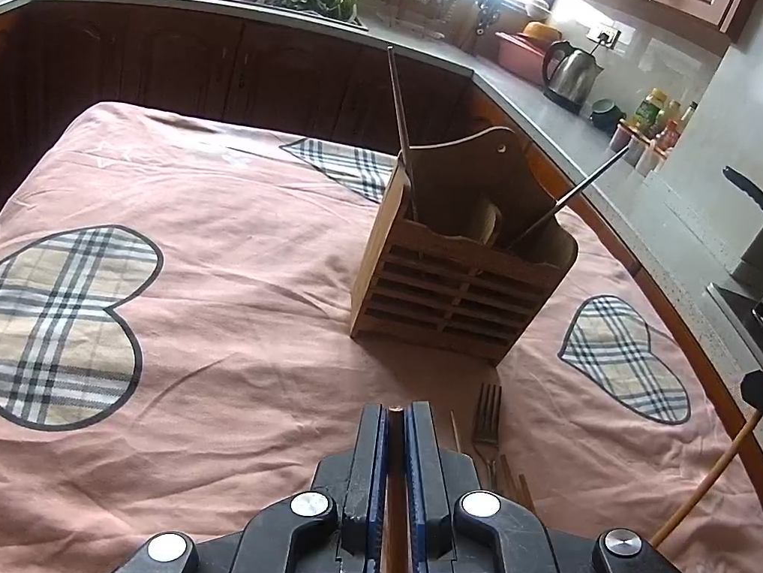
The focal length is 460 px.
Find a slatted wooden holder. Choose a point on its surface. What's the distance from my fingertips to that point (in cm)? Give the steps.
Where the fingertips would meet: pixel (389, 418), depth ≈ 13.1 cm
Slatted wooden holder: pixel (440, 281), depth ≈ 34.4 cm
Forward = object depth − fingertip depth = 34.4 − 13.1 = 21.3 cm
Right of the fingertips ≈ 3.7 cm
Down from the fingertips ≈ -4.7 cm
Total distance = √(forward² + right² + down²) = √(21.3² + 3.7² + (-4.7)²) = 22.1 cm
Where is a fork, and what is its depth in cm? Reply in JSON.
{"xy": [485, 433], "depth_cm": 34.6}
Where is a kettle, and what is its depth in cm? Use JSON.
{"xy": [569, 84], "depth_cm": 139.3}
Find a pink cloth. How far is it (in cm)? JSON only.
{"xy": [218, 328], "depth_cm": 32.6}
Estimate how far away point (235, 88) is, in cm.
122.2
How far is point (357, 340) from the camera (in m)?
0.377
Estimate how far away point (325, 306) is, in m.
0.389
